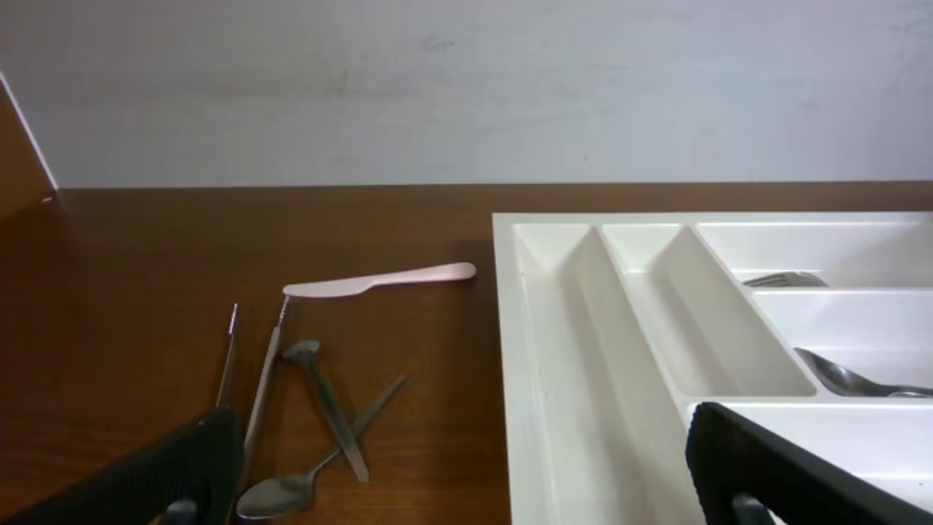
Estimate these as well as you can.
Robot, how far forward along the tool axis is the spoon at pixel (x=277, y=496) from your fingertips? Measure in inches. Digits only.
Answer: 4.1
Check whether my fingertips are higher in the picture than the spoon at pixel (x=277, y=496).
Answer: yes
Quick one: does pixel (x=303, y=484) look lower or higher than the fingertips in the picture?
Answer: lower
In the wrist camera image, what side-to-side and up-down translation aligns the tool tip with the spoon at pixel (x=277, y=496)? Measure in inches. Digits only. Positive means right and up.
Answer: -4.1, -6.2
